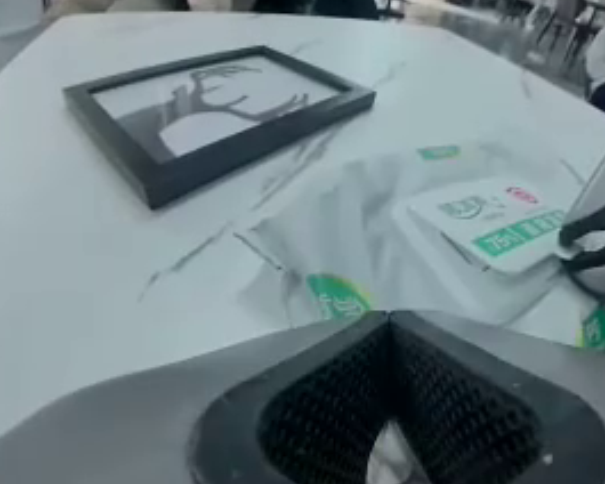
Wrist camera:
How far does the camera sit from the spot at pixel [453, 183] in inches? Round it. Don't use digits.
Six inches

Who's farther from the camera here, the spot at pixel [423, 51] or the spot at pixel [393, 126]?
The spot at pixel [423, 51]

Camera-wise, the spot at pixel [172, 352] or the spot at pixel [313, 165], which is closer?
The spot at pixel [172, 352]

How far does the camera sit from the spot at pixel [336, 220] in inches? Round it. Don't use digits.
Six inches

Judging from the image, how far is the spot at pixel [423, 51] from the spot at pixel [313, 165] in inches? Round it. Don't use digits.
Fifteen inches

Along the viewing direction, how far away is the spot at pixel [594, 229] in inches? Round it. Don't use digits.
Four inches

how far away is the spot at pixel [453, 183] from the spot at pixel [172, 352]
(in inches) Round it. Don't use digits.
Six inches

